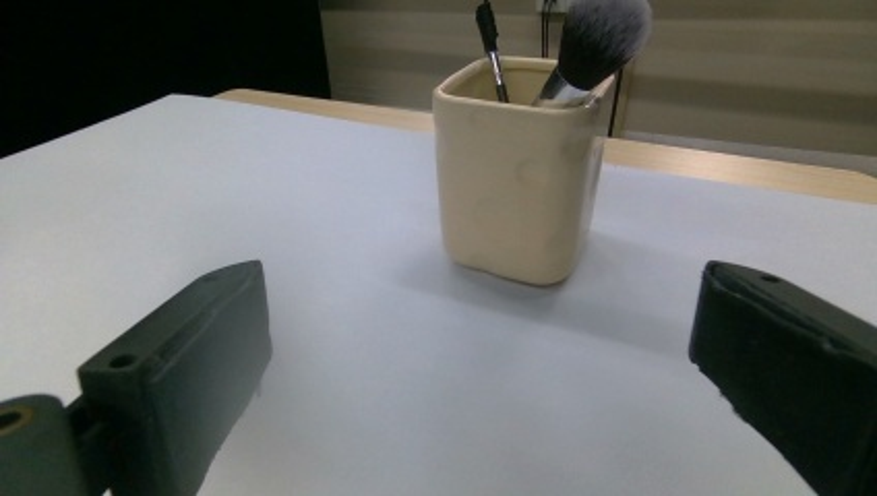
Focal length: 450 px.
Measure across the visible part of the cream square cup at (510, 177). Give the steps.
True size: about 13.0 cm
Edge pixels: (499, 276), (525, 58)
Size in pixels = sqrt((525 - 499)^2 + (276 - 58)^2) = 220 px
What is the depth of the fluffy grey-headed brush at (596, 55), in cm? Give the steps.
True size: about 2.7 cm
Edge pixels: (561, 42), (623, 65)
Size in pixels = sqrt((623 - 561)^2 + (65 - 42)^2) = 66 px
Depth = focal length * true size / size in pixels = 450 * 2.7 / 66 = 18.4 cm
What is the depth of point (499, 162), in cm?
22.0
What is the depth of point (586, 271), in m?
0.28
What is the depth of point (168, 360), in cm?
6.1
